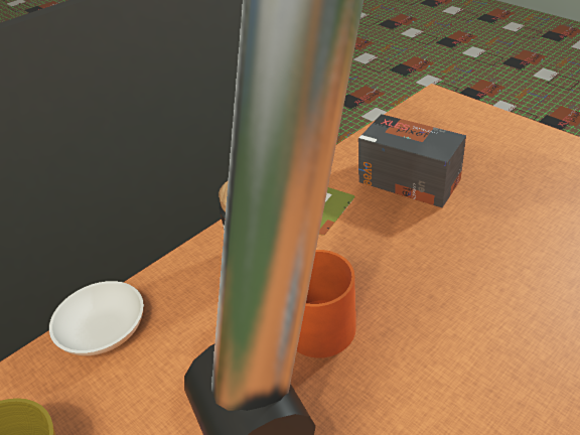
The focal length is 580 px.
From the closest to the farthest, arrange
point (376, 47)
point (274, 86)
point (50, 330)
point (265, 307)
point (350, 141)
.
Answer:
point (274, 86), point (265, 307), point (50, 330), point (350, 141), point (376, 47)

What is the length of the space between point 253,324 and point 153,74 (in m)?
0.69

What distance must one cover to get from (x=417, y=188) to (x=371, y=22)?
2238mm

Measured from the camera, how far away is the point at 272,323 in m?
0.32

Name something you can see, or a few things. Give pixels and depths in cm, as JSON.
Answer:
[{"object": "mug", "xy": [331, 317], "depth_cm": 54.7}, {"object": "box", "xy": [411, 159], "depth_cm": 71.8}, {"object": "bowl", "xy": [97, 318], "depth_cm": 64.7}]

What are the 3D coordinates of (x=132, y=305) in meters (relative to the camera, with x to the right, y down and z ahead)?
(-0.170, 0.095, 0.646)

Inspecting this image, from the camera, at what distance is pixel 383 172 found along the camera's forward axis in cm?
75.7

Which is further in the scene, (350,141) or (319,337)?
(350,141)

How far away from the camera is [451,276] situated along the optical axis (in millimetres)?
649

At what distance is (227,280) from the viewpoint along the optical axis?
31.1 centimetres

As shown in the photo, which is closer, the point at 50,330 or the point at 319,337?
the point at 319,337

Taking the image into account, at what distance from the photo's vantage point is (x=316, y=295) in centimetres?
63.0

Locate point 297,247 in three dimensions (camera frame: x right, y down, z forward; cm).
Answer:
(0.4, 1.5, 29.0)

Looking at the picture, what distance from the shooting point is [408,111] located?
0.92 m

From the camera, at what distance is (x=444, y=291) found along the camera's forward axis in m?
0.63

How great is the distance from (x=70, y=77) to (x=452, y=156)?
0.53m

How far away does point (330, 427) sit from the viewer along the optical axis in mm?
528

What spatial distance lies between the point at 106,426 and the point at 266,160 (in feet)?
1.30
